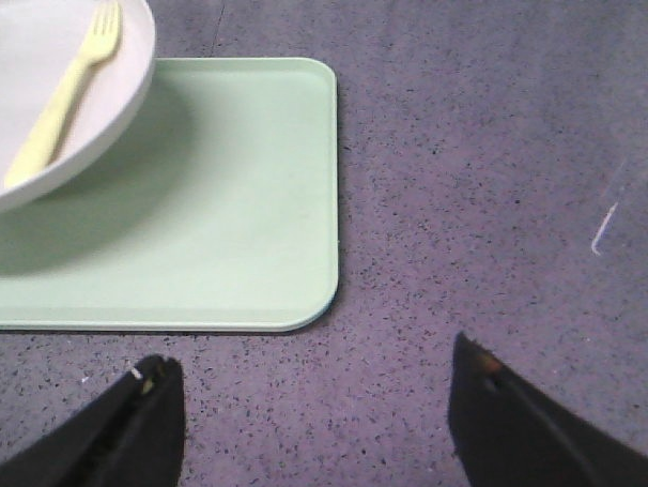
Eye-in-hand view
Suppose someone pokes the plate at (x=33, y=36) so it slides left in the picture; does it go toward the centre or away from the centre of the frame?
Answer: away from the centre
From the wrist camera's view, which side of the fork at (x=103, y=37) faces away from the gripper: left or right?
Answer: left
